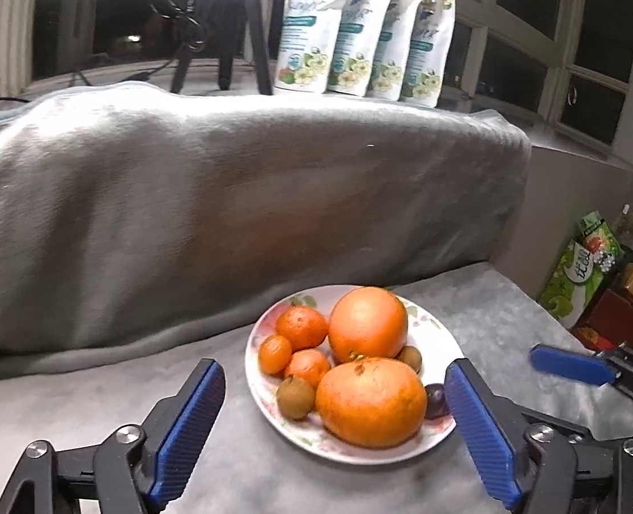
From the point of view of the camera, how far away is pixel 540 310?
0.367m

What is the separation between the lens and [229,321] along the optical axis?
1.016 ft

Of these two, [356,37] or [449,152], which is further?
[356,37]

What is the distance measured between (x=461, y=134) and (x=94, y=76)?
912mm

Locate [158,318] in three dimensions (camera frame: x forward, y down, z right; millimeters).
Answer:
(275, 52, -137)

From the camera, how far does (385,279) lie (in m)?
0.379

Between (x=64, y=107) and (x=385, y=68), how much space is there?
0.411 m

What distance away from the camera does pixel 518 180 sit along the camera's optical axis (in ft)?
1.278

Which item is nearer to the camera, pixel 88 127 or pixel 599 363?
pixel 599 363

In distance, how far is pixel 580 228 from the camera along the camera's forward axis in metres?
0.595

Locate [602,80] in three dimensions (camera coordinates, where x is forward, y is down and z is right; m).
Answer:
(1.143, -0.924, 1.426)

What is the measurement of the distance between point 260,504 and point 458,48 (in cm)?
150.2

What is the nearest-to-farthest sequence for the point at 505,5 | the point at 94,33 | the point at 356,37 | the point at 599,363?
the point at 599,363, the point at 356,37, the point at 94,33, the point at 505,5

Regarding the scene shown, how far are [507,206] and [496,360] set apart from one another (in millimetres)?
217

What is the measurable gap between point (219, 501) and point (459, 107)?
148.4 cm

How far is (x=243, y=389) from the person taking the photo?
0.839ft

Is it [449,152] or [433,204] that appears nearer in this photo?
[449,152]

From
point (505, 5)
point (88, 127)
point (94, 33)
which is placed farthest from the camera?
point (505, 5)

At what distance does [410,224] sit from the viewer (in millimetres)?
350

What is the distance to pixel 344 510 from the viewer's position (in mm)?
180

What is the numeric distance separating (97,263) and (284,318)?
0.499 feet

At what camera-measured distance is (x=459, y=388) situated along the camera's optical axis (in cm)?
10.0

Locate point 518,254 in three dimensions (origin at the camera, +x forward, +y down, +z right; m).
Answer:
(0.539, -0.007, 0.353)
